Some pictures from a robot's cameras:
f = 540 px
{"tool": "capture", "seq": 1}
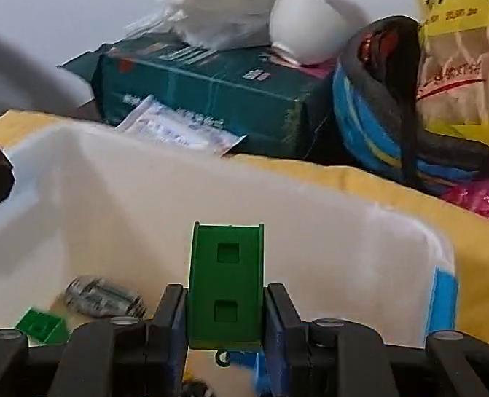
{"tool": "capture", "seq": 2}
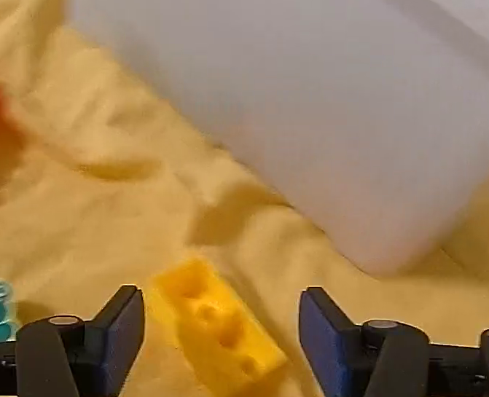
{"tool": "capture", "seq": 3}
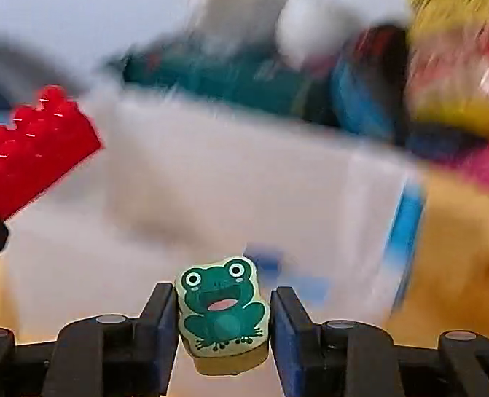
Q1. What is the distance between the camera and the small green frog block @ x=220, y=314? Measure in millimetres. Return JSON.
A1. {"result_mm": 133}

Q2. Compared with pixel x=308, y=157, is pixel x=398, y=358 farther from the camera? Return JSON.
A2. {"result": false}

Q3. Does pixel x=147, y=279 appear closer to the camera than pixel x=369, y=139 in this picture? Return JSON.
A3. {"result": true}

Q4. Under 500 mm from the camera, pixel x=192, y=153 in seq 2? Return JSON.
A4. {"result": true}

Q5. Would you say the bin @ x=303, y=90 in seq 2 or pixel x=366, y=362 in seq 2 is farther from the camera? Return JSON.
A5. {"result": "bin @ x=303, y=90 in seq 2"}

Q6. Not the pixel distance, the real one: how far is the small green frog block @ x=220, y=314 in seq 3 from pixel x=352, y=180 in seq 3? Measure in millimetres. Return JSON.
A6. {"result_mm": 279}

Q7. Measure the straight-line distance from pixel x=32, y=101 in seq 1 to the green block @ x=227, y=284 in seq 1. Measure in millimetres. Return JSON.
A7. {"result_mm": 984}

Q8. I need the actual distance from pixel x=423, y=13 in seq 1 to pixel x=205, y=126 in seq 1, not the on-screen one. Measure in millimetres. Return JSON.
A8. {"result_mm": 286}

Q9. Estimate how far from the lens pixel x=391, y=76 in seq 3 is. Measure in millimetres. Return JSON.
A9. {"result_mm": 633}

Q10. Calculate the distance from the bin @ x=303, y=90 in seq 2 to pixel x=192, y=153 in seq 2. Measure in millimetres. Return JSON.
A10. {"result_mm": 65}

